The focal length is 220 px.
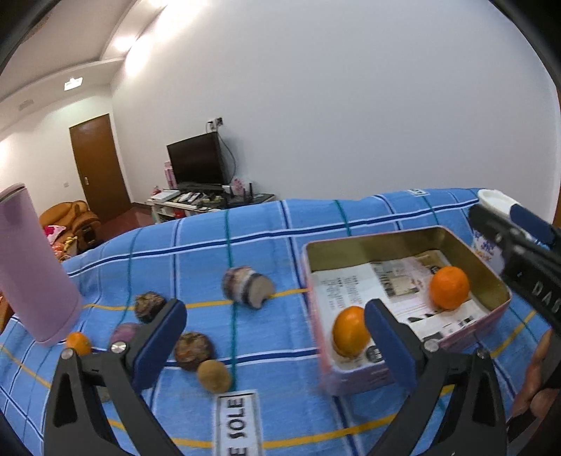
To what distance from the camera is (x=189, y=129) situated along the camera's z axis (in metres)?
1.767

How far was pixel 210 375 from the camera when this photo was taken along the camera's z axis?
0.451ft

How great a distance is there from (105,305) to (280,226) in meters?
0.288

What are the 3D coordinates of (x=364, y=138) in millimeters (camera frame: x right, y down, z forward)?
(503, -566, 1028)

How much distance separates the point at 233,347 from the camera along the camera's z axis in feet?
0.599

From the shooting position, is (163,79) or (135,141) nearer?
(163,79)

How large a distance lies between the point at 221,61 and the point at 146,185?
237.6 centimetres

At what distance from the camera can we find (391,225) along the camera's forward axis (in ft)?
0.877

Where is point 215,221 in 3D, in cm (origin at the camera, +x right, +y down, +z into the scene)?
(-8.2, -2.5, 29.2)

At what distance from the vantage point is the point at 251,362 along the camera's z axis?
165 mm

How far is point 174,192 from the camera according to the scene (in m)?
2.004

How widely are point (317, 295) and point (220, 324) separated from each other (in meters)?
0.109

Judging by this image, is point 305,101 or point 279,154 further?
point 279,154

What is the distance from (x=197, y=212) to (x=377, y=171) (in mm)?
1320

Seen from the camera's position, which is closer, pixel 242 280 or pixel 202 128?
pixel 242 280

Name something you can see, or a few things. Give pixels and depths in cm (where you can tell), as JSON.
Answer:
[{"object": "pink tin", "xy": [403, 236], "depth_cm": 23.0}, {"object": "tall pink bottle", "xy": [32, 267]}]

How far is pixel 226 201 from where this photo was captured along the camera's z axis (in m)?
1.471

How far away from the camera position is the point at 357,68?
82.4 cm
